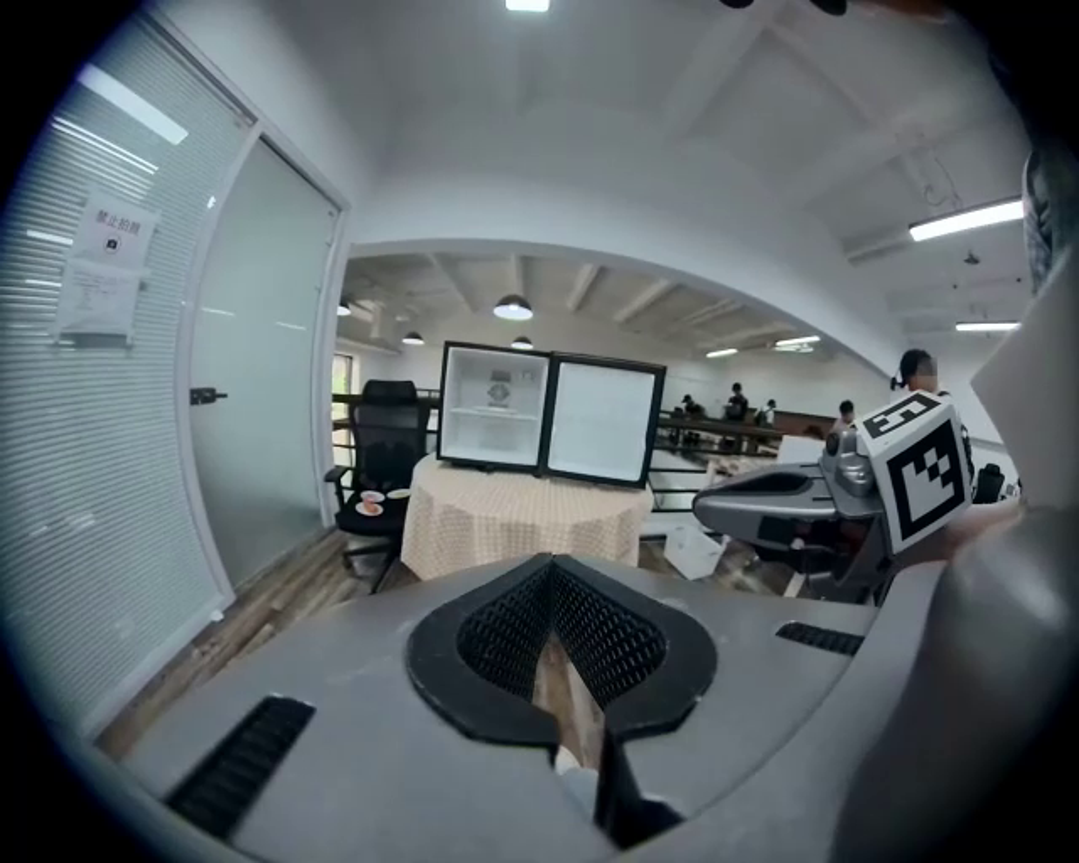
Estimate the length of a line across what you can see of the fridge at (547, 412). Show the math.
Physical size ~ 44.5 cm
Edge pixels: (540, 474), (555, 353)
Apparent size = sqrt((555 - 540)**2 + (474 - 353)**2) = 122 px
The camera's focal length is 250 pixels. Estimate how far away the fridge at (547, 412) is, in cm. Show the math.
Depth = focal length * physical size / apparent size = 250 * 44.5 / 122 = 91.2 cm
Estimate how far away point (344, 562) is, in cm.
119.4
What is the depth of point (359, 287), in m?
3.56
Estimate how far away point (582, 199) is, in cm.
148.4
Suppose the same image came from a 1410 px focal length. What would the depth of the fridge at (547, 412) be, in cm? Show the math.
Depth = focal length * physical size / apparent size = 1410 * 44.5 / 122 = 514.3 cm
